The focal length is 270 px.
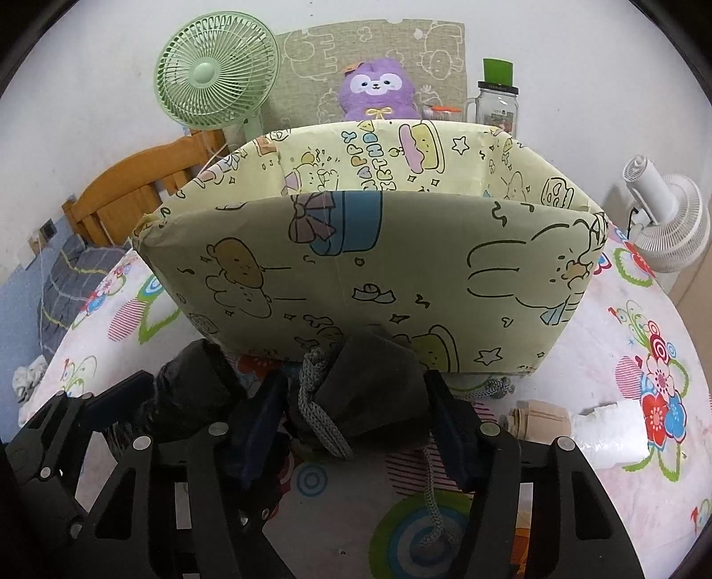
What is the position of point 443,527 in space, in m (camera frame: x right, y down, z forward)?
(0.039, 0.097, 0.086)

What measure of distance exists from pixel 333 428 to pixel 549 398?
119 mm

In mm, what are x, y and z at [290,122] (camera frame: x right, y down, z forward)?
(-143, -412, 507)

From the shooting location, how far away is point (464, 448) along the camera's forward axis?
0.07 metres

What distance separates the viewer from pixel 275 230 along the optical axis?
0.08 meters

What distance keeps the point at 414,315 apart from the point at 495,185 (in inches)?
5.27

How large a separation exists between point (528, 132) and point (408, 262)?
0.64 m

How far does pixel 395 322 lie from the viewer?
10.8 centimetres

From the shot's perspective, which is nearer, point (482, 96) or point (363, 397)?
point (363, 397)

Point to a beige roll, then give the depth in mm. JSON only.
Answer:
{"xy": [539, 419], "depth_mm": 98}

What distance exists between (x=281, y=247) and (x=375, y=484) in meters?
0.11

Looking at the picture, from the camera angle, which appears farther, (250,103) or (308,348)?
(250,103)

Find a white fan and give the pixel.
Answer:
[668,223]

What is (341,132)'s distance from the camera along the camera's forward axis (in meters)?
0.18

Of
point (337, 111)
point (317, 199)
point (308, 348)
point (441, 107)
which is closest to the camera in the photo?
point (317, 199)

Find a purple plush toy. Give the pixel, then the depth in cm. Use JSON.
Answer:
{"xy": [378, 89], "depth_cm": 36.3}

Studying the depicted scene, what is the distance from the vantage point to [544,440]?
90 mm

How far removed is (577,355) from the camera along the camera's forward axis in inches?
5.12

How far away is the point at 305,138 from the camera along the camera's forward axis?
189 millimetres

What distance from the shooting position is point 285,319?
0.379 feet

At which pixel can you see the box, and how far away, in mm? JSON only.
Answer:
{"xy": [378, 267], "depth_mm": 88}
